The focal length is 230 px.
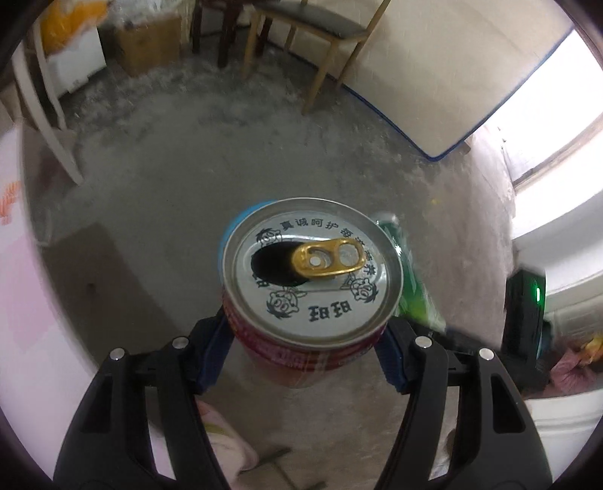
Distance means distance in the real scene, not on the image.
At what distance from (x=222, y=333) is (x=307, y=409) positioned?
0.61 meters

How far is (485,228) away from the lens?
3.598 feet

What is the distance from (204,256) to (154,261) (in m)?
0.15

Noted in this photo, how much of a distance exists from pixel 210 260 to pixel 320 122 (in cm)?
72.2

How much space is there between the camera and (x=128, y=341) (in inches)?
17.68

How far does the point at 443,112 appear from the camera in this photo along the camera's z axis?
847 millimetres

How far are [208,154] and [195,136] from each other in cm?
10.6

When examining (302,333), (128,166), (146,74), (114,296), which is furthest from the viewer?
(146,74)

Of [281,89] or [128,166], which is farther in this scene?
[281,89]

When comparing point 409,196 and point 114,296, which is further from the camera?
point 409,196

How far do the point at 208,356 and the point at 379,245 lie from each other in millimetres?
82

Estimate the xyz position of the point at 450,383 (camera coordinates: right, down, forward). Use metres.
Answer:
(0.055, 0.053, 0.061)

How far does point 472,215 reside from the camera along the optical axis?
1.07m

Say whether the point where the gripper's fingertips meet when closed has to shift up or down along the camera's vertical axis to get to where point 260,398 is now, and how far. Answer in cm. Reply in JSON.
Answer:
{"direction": "down", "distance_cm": 38.1}

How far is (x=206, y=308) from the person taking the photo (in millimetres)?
550

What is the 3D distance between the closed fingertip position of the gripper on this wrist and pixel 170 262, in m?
0.56

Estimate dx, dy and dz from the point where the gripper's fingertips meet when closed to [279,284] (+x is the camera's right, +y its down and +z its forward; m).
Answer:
(-0.008, -0.020, -0.052)

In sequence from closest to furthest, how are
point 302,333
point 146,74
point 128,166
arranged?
point 302,333 < point 128,166 < point 146,74

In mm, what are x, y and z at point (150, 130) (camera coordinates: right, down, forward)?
(-571, -413, 659)

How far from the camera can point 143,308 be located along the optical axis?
0.50 meters

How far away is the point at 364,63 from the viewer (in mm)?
889

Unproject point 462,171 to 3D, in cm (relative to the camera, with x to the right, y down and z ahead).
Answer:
(104.4, -45.6, 119.9)

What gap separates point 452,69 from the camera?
2.156ft

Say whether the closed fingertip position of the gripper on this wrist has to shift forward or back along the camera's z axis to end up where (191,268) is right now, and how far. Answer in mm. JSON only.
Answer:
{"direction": "forward", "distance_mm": 441}

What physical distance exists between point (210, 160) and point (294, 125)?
374 mm

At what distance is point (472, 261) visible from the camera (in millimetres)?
945

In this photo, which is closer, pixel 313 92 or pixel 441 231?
pixel 313 92
